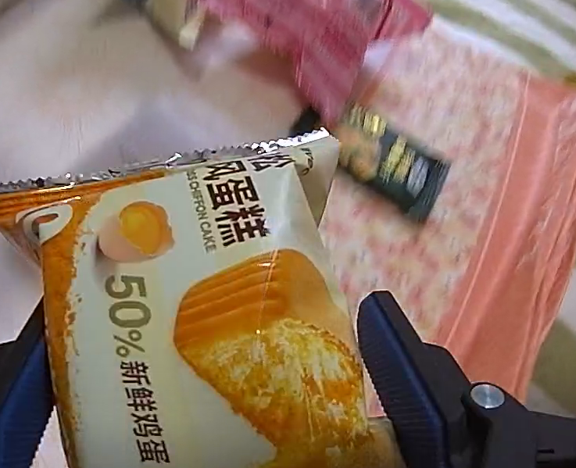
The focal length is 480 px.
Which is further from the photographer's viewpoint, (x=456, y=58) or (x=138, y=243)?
(x=456, y=58)

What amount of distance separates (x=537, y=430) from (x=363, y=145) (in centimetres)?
22.0

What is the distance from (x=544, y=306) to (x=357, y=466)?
16.1 cm

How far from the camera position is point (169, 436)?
0.081 m

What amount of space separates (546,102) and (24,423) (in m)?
0.393

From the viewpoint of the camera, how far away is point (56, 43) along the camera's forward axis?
27.6cm

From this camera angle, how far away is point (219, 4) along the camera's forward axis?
0.264 meters

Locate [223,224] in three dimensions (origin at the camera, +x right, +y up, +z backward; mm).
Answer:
(-14, 2, -103)

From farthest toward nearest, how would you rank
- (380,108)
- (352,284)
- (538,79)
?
(538,79)
(380,108)
(352,284)

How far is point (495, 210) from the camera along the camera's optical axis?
0.283 metres

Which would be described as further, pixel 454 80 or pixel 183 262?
pixel 454 80

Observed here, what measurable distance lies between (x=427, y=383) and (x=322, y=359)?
0.070ft

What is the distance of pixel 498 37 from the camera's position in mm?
634

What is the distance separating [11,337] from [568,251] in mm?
285

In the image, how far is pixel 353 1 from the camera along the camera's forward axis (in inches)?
9.90

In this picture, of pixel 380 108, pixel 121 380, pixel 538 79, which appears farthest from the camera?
pixel 538 79

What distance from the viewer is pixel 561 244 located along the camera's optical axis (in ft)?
0.749

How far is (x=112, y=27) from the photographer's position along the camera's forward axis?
28.9 centimetres

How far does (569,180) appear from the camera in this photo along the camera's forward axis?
10.30 inches

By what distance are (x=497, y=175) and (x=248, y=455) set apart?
0.884ft

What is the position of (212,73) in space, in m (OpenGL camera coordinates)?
(-0.046, 0.102, -0.288)

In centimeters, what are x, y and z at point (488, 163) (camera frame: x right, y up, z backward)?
(13.5, 4.3, -29.9)

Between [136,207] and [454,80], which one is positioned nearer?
[136,207]
